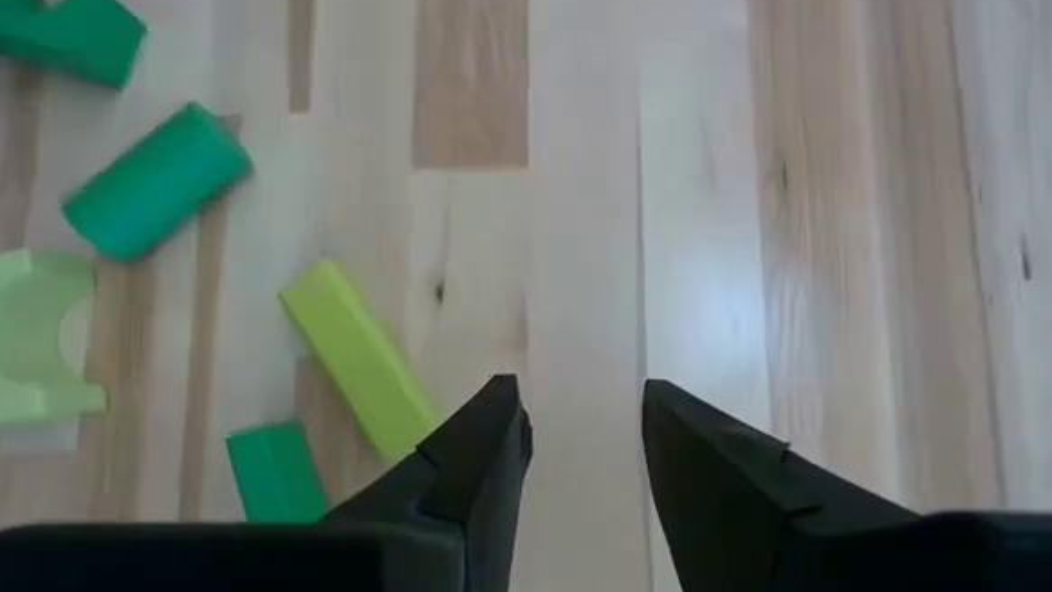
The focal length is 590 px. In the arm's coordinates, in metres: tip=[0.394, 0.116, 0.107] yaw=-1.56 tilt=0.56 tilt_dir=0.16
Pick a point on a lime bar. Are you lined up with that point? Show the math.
Lime bar: at (358, 356)
Going straight down, the gripper lands at: (586, 410)
Error right in the picture: about -0.080 m
Error up in the picture: about 0.018 m
Picture right, in the arm's axes = (cos(yaw), sin(yaw)) = (cos(-1.56), sin(-1.56)) = (0.011, -1.000)
Picture up, in the arm's axes = (-sin(yaw), cos(yaw)) = (1.000, 0.011)
Move = error right * picture right + error up * picture up = -0.080 * (0.011, -1.000) + 0.018 * (1.000, 0.011) = (0.017, 0.080) m
Goal = tip + move = (0.394, 0.116) + (0.017, 0.080) = (0.411, 0.196) m
Length of the move = sqrt(0.017^2 + 0.080^2) = 0.082 m
Lined up (within 0.02 m)? 0.082 >= 0.02, so no
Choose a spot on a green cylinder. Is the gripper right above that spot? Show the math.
Green cylinder: at (156, 179)
Going straight down, the gripper lands at: (586, 410)
Error right in the picture: about -0.154 m
Error up in the picture: about 0.082 m
Picture right, in the arm's axes = (cos(yaw), sin(yaw)) = (cos(-1.56), sin(-1.56)) = (0.011, -1.000)
Picture up, in the arm's axes = (-sin(yaw), cos(yaw)) = (1.000, 0.011)
Move = error right * picture right + error up * picture up = -0.154 * (0.011, -1.000) + 0.082 * (1.000, 0.011) = (0.080, 0.155) m
Goal = tip + move = (0.394, 0.116) + (0.080, 0.155) = (0.474, 0.271) m
Length of the move = sqrt(0.080^2 + 0.155^2) = 0.174 m
Lined up (within 0.02 m)? 0.174 >= 0.02, so no
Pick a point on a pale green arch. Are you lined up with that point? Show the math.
Pale green arch: at (24, 334)
Going straight down, the gripper lands at: (586, 410)
Error right in the picture: about -0.206 m
Error up in the picture: about 0.026 m
Picture right, in the arm's axes = (cos(yaw), sin(yaw)) = (cos(-1.56), sin(-1.56)) = (0.011, -1.000)
Picture up, in the arm's axes = (-sin(yaw), cos(yaw)) = (1.000, 0.011)
Move = error right * picture right + error up * picture up = -0.206 * (0.011, -1.000) + 0.026 * (1.000, 0.011) = (0.024, 0.206) m
Goal = tip + move = (0.394, 0.116) + (0.024, 0.206) = (0.418, 0.322) m
Length of the move = sqrt(0.024^2 + 0.206^2) = 0.207 m
Lined up (within 0.02 m)? 0.207 >= 0.02, so no
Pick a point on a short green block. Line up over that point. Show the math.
Short green block: at (276, 473)
Going straight down, the gripper lands at: (586, 410)
Error right in the picture: about -0.101 m
Error up in the picture: about -0.021 m
Picture right, in the arm's axes = (cos(yaw), sin(yaw)) = (cos(-1.56), sin(-1.56)) = (0.011, -1.000)
Picture up, in the arm's axes = (-sin(yaw), cos(yaw)) = (1.000, 0.011)
Move = error right * picture right + error up * picture up = -0.101 * (0.011, -1.000) + (-0.021) * (1.000, 0.011) = (-0.022, 0.101) m
Goal = tip + move = (0.394, 0.116) + (-0.022, 0.101) = (0.372, 0.217) m
Length of the move = sqrt((-0.022)^2 + 0.101^2) = 0.103 m
Already lined up (within 0.02 m)? 0.103 >= 0.02, so no
